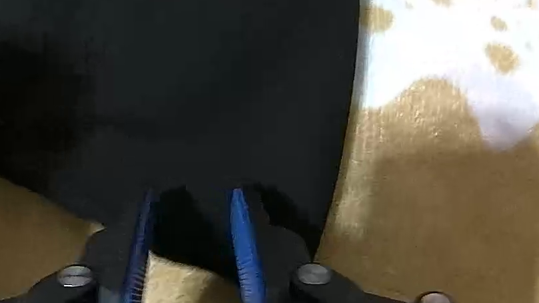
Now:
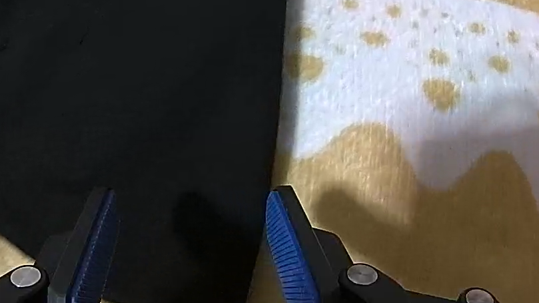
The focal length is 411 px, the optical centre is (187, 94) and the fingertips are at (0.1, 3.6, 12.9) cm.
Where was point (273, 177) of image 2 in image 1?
[348, 125]
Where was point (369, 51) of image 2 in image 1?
[436, 11]
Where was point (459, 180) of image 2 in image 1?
[520, 142]
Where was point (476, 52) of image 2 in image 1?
[531, 24]
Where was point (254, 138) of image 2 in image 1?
[329, 78]
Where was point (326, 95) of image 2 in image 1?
[396, 47]
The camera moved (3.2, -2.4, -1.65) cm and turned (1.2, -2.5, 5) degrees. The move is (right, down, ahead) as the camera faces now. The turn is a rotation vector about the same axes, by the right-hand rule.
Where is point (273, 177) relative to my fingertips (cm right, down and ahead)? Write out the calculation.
Match in image 1: (348, 125)
Lens distortion: small
Without the rotation = (348, 125) rotated by (-1.2, 2.5, -5) degrees = (372, 119)
Parallax in x = 372 - 273 = 99 px
Pixels from centre = 372 - 187 = 185 px
Depth = (focal length * move right - pixels from centre * move ahead) / parallax = (411 * 3.2 - 185 * (-1.65)) / 99 = (1315.2 - (-305.25)) / 99 = 1620.45 / 99 = 16.4 cm
Right of the camera = (x - centre x) * depth / focal length = (273 - 187) * 16.4 / 411 = 3.4 cm
Down from the camera = (y - centre y) * depth / focal length = (177 - 94) * 16.4 / 411 = 3.3 cm
Offset = (right, down, depth) - fingertips = (3.4, 3.3, 16.4) - (0.1, 3.6, 12.9) = (3.3, -0.3, 3.5) cm
Between the fingers? no
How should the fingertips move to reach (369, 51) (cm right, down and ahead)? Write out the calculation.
Match in image 1: (436, 11)
Lens distortion: too large to triangulate
Estimated depth ≈ 16.2 cm
Right of the camera ≈ 7.7 cm
Down from the camera ≈ -1.8 cm
Offset = (right, down, depth) - fingertips = (7.7, -1.8, 16.2) - (0.1, 3.6, 12.9) = (7.6, -5.4, 3.3) cm
Between the fingers? no
